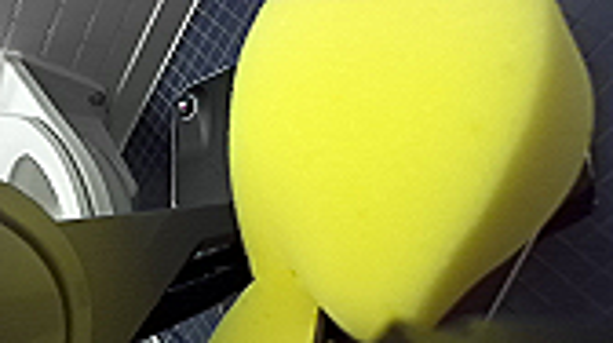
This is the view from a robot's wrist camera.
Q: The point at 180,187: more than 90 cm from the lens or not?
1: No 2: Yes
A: 1
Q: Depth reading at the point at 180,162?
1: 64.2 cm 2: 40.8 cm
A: 1
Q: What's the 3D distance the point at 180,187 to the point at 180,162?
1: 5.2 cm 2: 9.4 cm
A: 1
